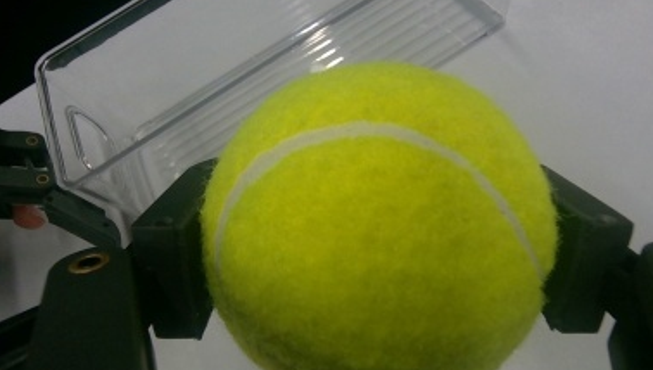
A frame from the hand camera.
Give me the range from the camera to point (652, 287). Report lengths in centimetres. 5.9 centimetres
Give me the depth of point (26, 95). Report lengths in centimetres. 32.7 centimetres
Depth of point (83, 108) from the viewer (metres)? 0.226 metres
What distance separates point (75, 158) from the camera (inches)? 7.4 inches
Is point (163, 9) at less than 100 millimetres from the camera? no
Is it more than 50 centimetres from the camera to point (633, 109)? no
